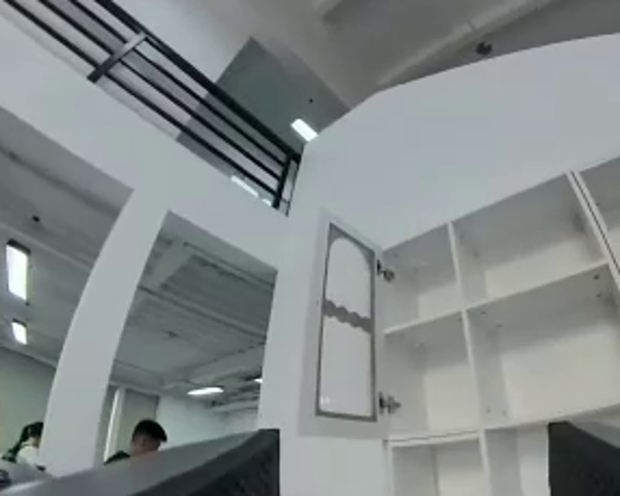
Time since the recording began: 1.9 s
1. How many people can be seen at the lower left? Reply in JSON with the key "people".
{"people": 2}
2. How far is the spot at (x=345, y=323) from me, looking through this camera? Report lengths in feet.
2.9 feet.
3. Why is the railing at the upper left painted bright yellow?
The railing at the upper left is black, not yellow.
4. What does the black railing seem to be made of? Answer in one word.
Metal
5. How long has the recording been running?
1.9 seconds
